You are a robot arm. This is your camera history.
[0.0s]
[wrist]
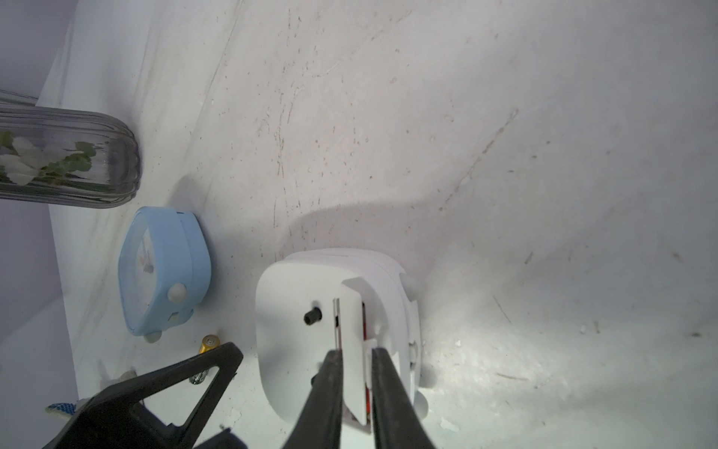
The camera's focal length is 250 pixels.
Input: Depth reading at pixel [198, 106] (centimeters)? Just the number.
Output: 23.2
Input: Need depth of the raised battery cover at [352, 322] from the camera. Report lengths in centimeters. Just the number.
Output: 11.6
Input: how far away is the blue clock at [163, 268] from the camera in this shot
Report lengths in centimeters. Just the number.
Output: 19.0
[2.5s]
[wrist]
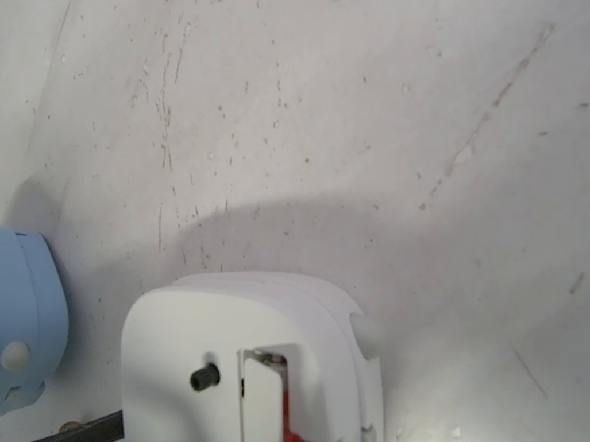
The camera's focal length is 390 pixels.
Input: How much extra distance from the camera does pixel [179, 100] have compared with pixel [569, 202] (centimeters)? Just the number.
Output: 7.2
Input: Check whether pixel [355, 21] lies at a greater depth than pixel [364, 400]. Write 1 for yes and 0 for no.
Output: 1
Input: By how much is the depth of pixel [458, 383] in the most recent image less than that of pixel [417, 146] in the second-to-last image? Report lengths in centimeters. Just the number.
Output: 2.0
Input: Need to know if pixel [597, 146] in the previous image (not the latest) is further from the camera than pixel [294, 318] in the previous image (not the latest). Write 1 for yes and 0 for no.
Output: 0
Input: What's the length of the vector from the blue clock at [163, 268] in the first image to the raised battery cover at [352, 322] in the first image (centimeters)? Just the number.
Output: 16.2
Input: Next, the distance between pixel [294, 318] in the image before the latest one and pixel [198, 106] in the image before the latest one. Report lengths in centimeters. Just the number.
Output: 20.9
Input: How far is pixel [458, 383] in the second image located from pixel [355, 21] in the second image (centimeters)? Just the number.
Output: 11.3
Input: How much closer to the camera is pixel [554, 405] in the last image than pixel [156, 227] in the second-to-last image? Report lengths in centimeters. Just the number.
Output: 10.1
